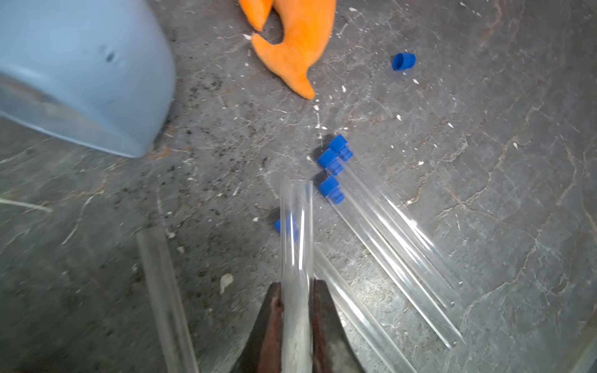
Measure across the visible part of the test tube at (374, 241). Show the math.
Real size ≈ 16.1 cm
Edge pixels: (325, 180), (458, 344)
Size in the image = √((458 - 325)² + (344 - 180)²) = 211 px
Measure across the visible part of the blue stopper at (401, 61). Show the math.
Real size ≈ 2.3 cm
Edge pixels: (392, 61), (415, 61)
Size in the image = 415 - 392 = 23 px
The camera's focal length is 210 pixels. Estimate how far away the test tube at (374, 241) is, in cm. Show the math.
Distance = focal length × real size / size in the image = 210 × 16.1 / 211 = 16.0 cm
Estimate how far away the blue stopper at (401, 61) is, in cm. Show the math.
Distance = focal length × real size / size in the image = 210 × 2.3 / 23 = 21.0 cm
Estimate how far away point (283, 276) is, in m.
0.087
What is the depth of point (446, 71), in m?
0.239
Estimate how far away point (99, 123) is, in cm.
10.2
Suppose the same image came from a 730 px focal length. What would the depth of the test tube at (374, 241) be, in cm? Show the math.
Distance = focal length × real size / size in the image = 730 × 16.1 / 211 = 55.7 cm
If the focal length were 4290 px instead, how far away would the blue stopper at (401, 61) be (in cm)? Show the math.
Distance = focal length × real size / size in the image = 4290 × 2.3 / 23 = 429.0 cm
